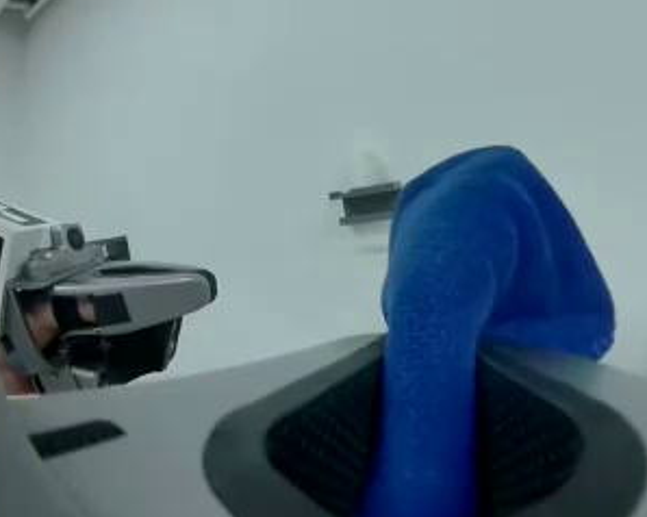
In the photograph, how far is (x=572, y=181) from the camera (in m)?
0.630

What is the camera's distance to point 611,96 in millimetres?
529

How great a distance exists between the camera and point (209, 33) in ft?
3.278

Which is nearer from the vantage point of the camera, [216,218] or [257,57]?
[257,57]

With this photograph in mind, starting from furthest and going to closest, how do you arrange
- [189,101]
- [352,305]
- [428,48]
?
1. [189,101]
2. [352,305]
3. [428,48]

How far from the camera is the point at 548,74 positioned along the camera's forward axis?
589mm

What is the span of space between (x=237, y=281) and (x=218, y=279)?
8.5cm

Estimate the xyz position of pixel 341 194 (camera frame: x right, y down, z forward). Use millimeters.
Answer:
(42, -154, 801)

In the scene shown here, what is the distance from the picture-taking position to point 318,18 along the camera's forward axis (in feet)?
2.689

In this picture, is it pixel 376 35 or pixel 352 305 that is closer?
pixel 376 35

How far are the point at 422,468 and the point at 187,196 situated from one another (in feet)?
3.985

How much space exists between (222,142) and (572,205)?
1.056 meters

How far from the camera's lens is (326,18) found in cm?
80.8

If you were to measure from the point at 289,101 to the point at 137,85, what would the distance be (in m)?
0.744

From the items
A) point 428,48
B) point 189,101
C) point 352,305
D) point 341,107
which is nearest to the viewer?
point 428,48

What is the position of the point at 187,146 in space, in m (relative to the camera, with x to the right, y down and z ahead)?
(-0.486, -0.363, 1.121)

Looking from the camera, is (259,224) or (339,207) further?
(259,224)

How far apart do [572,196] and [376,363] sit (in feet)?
2.672

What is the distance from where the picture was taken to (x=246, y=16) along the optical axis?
36.32 inches

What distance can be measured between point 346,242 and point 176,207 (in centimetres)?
65.9

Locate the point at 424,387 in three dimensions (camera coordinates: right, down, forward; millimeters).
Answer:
(26, 37, 88)

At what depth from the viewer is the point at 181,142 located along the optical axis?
1132 mm

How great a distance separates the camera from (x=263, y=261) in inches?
42.17
